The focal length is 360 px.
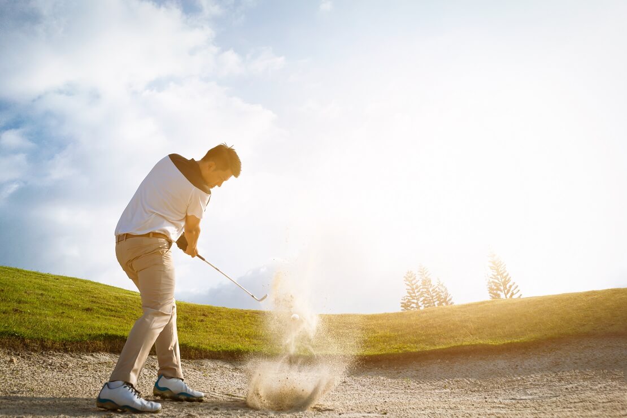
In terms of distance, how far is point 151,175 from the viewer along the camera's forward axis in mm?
4562

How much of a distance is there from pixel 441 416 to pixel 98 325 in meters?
10.4

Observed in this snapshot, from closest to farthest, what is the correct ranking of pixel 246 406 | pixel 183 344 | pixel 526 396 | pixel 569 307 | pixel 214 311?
pixel 246 406
pixel 526 396
pixel 183 344
pixel 569 307
pixel 214 311

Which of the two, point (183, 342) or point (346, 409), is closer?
point (346, 409)

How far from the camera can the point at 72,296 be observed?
14.7 metres

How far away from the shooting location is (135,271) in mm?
4387

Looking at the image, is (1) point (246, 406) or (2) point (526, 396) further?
(2) point (526, 396)

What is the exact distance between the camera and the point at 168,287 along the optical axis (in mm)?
4289

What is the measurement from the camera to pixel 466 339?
42.5ft

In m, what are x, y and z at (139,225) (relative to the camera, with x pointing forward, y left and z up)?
(4.22, 2.04, -0.20)

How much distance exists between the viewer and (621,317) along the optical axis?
41.4 feet

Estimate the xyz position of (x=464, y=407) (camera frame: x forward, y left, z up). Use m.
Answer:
(5.55, -2.34, -3.07)

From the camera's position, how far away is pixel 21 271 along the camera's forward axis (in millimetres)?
19359

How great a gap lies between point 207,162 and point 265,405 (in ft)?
10.9

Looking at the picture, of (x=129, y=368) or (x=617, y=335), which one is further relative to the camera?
(x=617, y=335)

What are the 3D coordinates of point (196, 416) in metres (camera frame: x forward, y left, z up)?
(3.88, 1.27, -2.24)

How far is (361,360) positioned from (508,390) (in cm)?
501

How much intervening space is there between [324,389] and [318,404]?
42.9 inches

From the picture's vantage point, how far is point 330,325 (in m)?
17.7

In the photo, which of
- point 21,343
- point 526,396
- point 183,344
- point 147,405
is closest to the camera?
point 147,405

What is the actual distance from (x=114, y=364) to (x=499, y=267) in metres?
58.5

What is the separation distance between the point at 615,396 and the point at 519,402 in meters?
1.45

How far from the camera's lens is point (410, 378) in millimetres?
10234
